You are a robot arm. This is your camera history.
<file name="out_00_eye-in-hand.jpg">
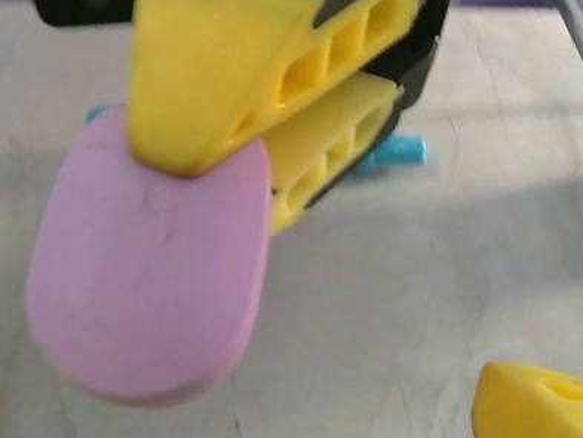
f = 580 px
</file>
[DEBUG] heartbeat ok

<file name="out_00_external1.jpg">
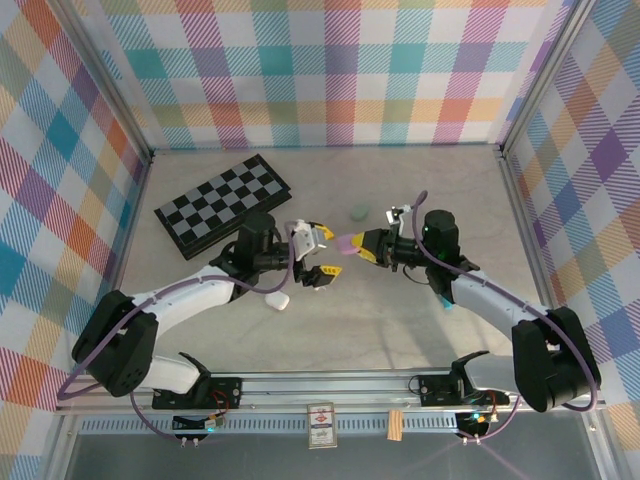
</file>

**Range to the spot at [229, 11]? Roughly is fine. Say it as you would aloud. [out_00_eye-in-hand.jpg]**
Ten centimetres

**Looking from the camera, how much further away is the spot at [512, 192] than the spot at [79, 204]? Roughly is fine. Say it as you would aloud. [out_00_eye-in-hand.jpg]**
Thirty centimetres

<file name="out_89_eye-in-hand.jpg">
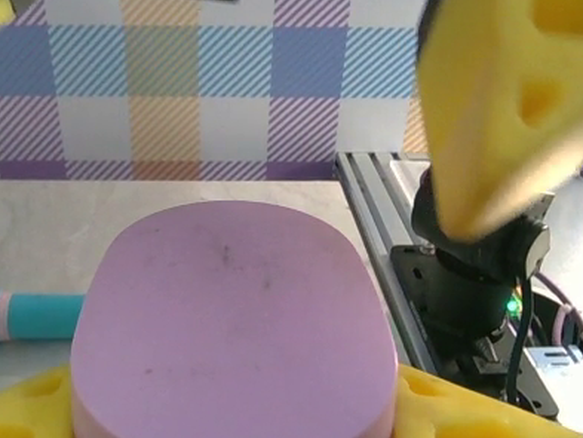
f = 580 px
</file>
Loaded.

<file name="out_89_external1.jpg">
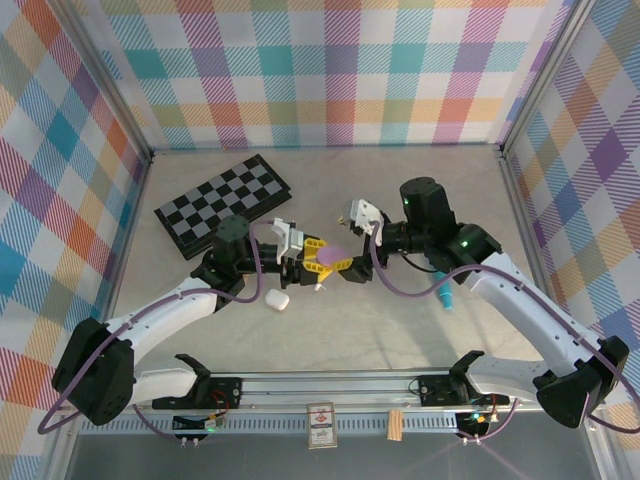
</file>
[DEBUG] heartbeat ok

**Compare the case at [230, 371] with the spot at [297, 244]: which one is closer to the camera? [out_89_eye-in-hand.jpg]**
The case at [230, 371]

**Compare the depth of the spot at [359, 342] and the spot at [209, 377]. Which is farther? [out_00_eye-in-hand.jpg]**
The spot at [359, 342]

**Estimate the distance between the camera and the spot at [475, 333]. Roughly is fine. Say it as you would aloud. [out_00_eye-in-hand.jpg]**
Thirty-three centimetres

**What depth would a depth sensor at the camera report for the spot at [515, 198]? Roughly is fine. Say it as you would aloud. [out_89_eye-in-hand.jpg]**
Eight centimetres

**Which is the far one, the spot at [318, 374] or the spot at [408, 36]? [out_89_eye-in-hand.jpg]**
The spot at [408, 36]

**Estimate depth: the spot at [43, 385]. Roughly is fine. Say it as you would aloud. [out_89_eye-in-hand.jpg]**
Eight centimetres

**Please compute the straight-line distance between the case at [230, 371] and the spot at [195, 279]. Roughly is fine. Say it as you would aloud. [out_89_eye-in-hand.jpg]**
Two centimetres

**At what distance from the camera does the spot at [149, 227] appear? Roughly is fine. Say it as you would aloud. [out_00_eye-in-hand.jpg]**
Ten centimetres

